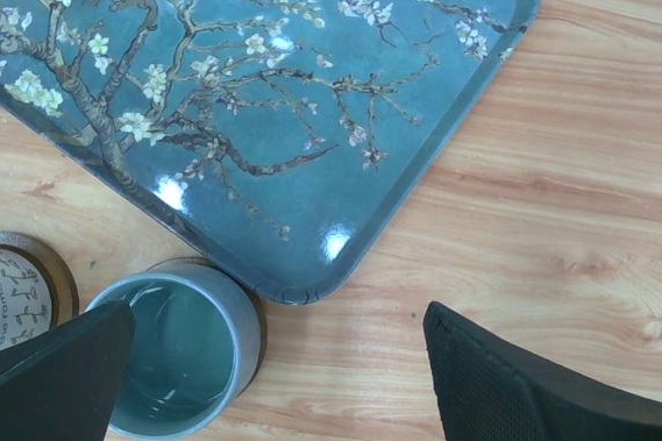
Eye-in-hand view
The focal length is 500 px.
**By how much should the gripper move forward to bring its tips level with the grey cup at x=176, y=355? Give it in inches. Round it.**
3

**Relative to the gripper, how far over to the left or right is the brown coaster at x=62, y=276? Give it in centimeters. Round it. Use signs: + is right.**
-16

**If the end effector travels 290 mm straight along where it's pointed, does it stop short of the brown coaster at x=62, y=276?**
Nope

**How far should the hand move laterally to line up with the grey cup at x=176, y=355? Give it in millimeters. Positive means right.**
-75

